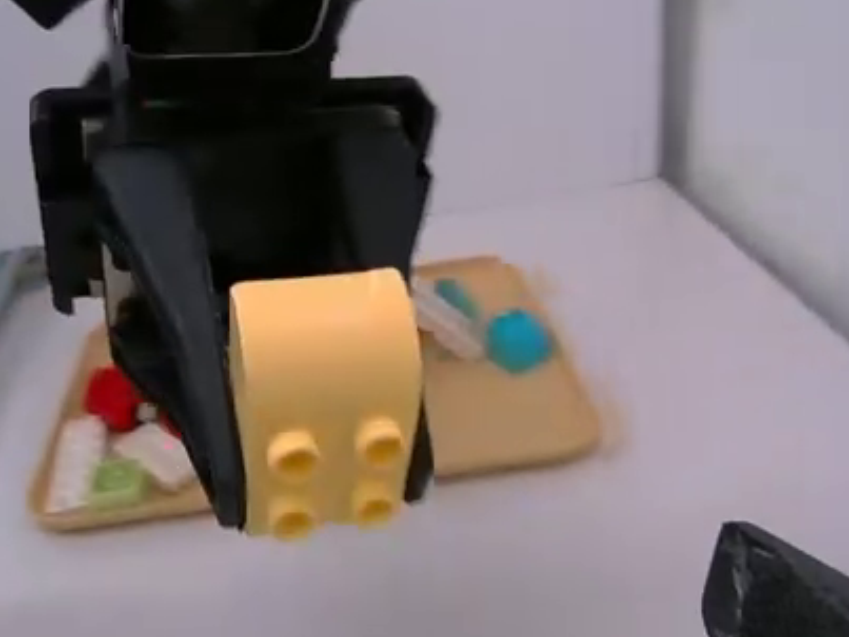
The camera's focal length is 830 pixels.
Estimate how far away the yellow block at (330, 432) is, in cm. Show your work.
Actual size ≈ 4.6 cm
Edge pixels: (317, 278), (339, 521)
Apparent size = √((339 - 317)² + (521 - 278)²) = 244 px
Depth = focal length · actual size / apparent size = 830 · 4.6 / 244 = 15.6 cm
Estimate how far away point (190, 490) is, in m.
0.54
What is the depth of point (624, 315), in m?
0.65
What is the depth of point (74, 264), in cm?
21.9
